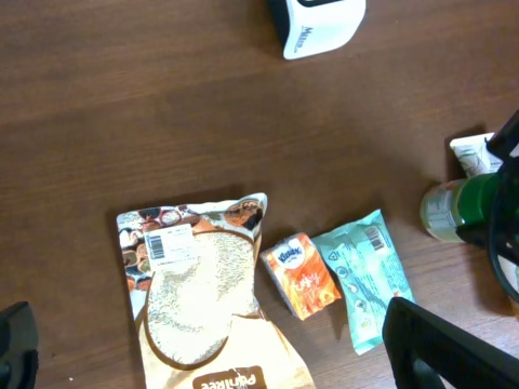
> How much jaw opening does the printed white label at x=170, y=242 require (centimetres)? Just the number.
5.0
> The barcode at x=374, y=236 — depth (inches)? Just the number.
14.1
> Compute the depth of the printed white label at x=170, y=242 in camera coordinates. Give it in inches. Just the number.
14.1
